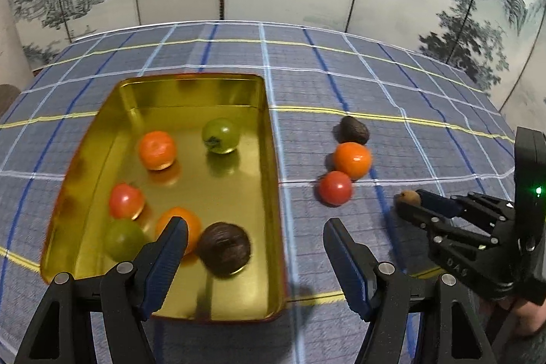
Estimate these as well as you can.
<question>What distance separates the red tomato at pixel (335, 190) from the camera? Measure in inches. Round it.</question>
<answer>8</answer>
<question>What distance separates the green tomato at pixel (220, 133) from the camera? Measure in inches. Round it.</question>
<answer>8</answer>
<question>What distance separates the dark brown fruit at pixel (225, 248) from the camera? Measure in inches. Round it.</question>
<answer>6</answer>
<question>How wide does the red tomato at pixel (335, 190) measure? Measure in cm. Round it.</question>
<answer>3</answer>
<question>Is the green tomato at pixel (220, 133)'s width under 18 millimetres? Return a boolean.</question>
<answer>False</answer>
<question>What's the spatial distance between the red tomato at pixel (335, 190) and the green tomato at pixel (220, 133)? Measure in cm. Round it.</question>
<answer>12</answer>
